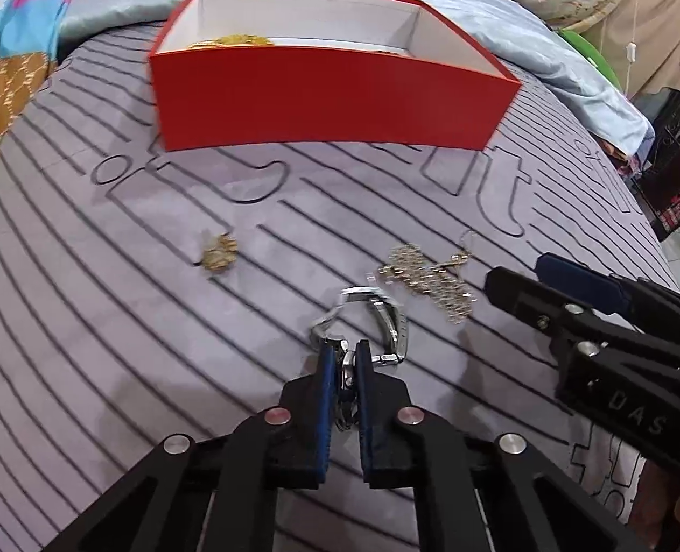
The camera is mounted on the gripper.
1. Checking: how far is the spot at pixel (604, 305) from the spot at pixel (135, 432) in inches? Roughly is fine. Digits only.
9
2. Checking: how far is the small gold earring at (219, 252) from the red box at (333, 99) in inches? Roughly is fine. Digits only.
4
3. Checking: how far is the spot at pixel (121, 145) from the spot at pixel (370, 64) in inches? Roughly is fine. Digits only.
6
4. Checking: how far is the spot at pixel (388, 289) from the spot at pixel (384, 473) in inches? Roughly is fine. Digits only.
4
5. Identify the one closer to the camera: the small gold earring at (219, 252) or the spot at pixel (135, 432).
spot at pixel (135, 432)
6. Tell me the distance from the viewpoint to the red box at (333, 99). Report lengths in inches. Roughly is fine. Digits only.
7
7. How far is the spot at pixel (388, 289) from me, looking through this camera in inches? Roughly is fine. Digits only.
6
